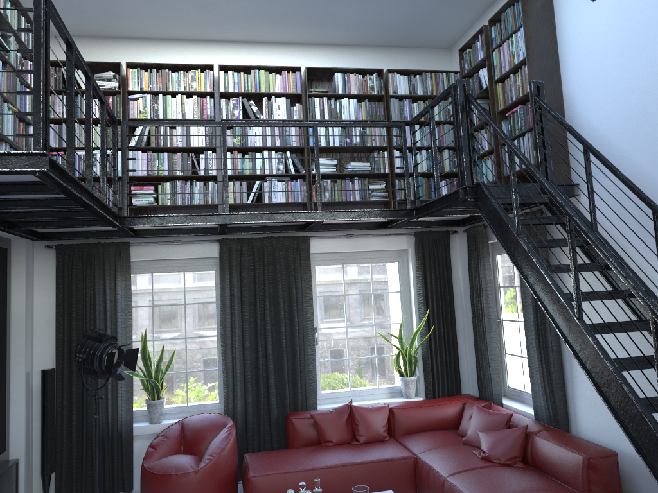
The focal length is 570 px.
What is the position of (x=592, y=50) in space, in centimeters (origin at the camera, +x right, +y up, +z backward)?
(195, 128, -421)

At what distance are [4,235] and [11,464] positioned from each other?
1.95 metres

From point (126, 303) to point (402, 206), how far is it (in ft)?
9.99

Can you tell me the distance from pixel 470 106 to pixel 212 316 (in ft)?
11.0

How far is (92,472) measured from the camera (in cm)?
530

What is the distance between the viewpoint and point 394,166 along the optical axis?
6066 millimetres

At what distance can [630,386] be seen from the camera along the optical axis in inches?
108

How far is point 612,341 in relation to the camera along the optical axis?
4100mm

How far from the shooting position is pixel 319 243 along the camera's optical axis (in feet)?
19.9

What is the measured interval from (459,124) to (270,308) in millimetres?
2715

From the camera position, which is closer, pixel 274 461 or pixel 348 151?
pixel 274 461

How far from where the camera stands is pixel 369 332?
6.22 metres

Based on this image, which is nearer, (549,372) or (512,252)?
(512,252)

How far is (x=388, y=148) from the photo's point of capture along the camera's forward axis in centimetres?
606

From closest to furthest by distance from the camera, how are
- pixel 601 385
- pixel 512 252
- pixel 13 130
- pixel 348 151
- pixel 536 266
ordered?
1. pixel 601 385
2. pixel 536 266
3. pixel 512 252
4. pixel 13 130
5. pixel 348 151

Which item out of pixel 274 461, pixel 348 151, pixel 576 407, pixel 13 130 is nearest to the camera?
pixel 13 130

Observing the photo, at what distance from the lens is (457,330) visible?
6.26 metres

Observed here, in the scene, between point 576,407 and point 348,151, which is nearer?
point 576,407

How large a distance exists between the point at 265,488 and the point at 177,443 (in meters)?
1.02

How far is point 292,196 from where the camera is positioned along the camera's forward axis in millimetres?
5813

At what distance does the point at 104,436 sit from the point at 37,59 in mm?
3886

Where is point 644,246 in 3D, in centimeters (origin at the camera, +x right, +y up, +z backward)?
(209, -15, -377)

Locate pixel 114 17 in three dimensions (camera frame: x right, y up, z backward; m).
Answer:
(-2.07, 1.99, -5.50)
